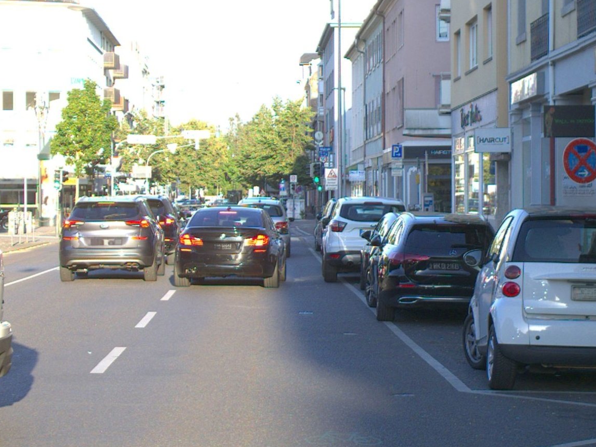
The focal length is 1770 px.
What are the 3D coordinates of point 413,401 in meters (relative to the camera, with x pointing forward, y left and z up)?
(14.61, -0.96, -1.46)

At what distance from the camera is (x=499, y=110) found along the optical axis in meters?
49.8

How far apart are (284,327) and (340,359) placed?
4289mm

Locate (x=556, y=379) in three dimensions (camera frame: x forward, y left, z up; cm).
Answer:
(1501, -218, -131)

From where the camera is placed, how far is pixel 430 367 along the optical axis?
57.7ft

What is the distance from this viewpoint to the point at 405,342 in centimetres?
2074

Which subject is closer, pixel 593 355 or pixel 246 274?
pixel 593 355

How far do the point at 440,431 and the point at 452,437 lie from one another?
335 mm

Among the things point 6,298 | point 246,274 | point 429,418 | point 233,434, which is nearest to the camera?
point 6,298

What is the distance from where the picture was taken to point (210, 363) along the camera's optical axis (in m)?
17.7

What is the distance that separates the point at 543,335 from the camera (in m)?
14.7

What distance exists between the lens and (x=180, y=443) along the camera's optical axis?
11538 millimetres

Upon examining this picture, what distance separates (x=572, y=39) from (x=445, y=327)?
52.2 ft

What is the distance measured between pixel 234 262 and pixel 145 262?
3.17 meters

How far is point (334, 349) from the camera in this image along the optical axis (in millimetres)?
19633

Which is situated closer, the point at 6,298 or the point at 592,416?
the point at 6,298

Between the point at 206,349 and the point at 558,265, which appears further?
the point at 206,349

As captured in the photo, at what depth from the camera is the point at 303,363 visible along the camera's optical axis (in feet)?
57.8

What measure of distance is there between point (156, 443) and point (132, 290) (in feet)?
64.9

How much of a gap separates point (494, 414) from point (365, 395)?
1.54 meters

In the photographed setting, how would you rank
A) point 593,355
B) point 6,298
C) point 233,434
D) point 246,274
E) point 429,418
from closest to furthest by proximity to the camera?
point 6,298 < point 233,434 < point 429,418 < point 593,355 < point 246,274

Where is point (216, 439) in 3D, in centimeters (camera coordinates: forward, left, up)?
(1180, 54, -143)

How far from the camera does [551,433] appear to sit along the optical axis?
40.8 feet
